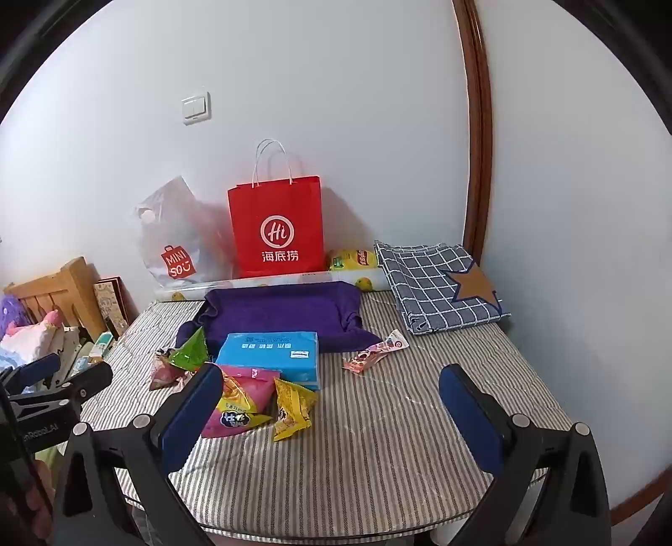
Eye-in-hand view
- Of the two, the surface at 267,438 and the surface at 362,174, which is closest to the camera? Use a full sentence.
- The nearer to the camera, of the surface at 267,438 and the surface at 362,174, is the surface at 267,438.
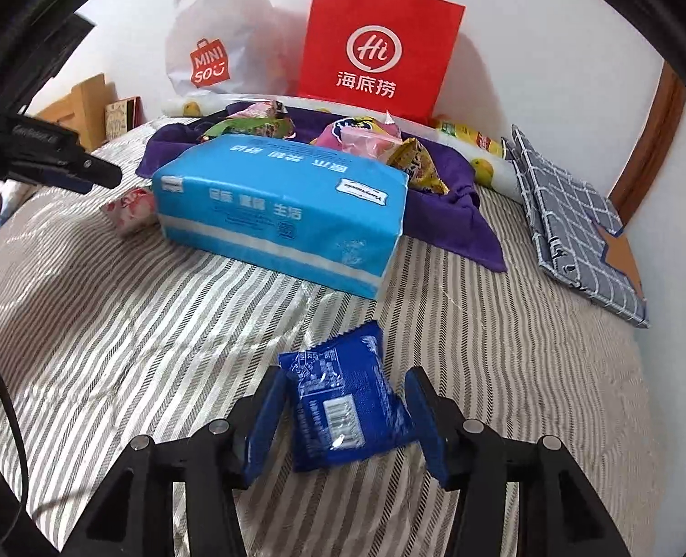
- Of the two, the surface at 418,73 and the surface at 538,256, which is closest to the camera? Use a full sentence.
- The nearer to the camera, of the surface at 418,73 and the surface at 538,256, is the surface at 538,256.
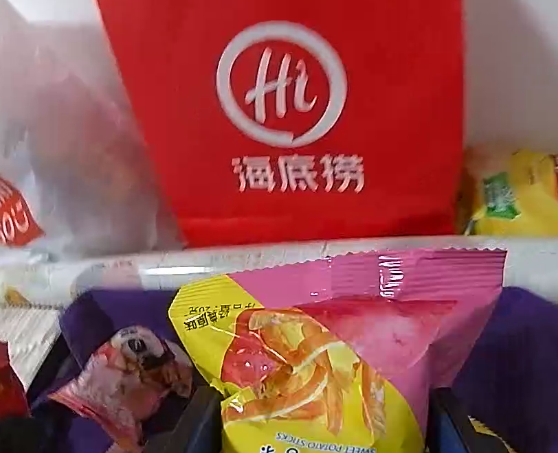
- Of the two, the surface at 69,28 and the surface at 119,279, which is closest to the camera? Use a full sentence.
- The nearer to the camera, of the surface at 69,28 and the surface at 119,279, is the surface at 119,279.
